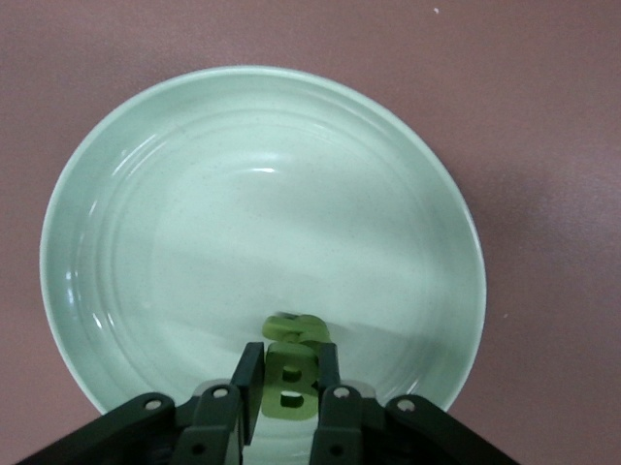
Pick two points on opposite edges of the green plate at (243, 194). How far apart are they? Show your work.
True span: about 18.7 cm
Edges: (41, 240), (476, 236)
Span in the image = sqrt((476 - 41)^2 + (240 - 236)^2) = 435 px
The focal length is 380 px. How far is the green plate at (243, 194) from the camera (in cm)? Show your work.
Depth = focal length * true span / span in the image = 380 * 18.7 / 435 = 16.3 cm
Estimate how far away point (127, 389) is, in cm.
19.6
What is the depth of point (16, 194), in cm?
19.3
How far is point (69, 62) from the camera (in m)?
0.175
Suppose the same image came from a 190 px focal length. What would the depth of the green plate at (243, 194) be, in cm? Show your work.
Depth = focal length * true span / span in the image = 190 * 18.7 / 435 = 8.2 cm
